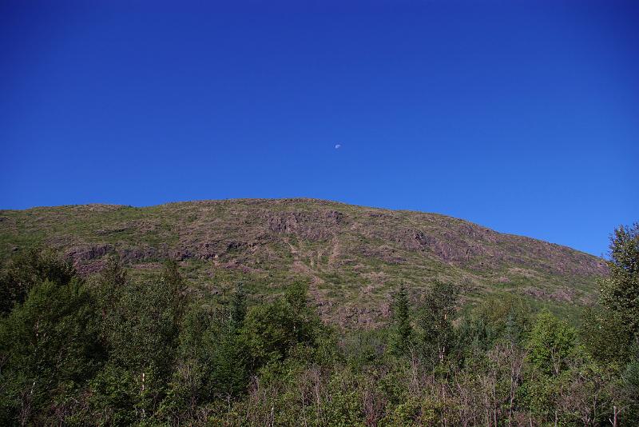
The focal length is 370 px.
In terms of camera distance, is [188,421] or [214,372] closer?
[188,421]

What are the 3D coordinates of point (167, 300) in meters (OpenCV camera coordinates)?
(-16.11, 9.17, 39.47)

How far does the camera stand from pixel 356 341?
71.6 m

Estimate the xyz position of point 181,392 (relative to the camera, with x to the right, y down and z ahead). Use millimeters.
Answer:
(-10445, 13533, 28266)

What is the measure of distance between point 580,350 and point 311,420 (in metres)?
35.8

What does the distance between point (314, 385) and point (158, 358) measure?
1420 cm

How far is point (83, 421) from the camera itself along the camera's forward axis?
2411 cm

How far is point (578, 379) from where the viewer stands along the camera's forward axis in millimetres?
26984

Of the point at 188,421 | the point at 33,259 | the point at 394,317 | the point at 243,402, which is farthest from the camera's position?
the point at 394,317

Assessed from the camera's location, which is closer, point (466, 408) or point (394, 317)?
point (466, 408)

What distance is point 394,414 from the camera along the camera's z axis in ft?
73.4

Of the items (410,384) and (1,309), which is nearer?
(410,384)

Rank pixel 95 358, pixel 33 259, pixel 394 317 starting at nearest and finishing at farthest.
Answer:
pixel 95 358 → pixel 33 259 → pixel 394 317

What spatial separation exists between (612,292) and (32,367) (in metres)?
45.9

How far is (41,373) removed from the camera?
104ft

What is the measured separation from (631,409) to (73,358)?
42.9m

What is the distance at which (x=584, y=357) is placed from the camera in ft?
123

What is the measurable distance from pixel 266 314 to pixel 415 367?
19.0m

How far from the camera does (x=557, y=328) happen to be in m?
54.3

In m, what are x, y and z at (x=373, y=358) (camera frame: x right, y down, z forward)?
(7.65, 20.57, 52.91)

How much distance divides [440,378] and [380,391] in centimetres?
1301

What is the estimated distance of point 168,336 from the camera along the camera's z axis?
37719mm

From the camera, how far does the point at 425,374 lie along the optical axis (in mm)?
41625
